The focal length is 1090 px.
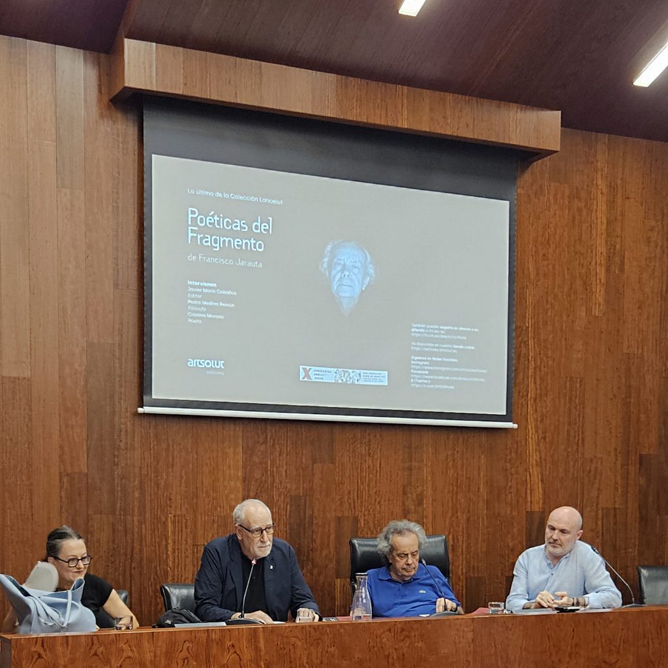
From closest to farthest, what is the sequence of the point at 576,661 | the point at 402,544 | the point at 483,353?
the point at 576,661 → the point at 402,544 → the point at 483,353

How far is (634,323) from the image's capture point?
6.37 metres

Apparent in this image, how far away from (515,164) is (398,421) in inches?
63.1

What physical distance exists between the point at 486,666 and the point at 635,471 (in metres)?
2.86

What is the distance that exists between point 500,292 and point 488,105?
3.31 feet

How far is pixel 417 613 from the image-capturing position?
15.3ft

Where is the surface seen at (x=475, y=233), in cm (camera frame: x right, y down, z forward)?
(77, -55, 593)

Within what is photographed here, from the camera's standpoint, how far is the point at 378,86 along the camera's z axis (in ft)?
18.2

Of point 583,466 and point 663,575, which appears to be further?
point 583,466

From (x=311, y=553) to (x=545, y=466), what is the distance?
58.5 inches

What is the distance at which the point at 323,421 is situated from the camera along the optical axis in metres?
5.49

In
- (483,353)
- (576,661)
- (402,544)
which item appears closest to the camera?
(576,661)

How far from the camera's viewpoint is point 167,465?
5.13m

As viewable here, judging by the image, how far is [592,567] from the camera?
16.5ft

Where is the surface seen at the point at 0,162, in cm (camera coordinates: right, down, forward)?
(-150, -77, 489)

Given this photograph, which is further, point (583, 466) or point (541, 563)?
point (583, 466)

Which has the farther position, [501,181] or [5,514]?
[501,181]

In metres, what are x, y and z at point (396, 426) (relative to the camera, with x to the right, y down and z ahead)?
(0.33, 0.49, 5.70)

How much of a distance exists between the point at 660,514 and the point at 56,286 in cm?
368

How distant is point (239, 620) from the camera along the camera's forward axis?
3.53 meters

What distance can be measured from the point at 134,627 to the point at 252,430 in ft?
6.66

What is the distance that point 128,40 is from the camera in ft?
16.2

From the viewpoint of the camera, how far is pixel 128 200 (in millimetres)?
5160
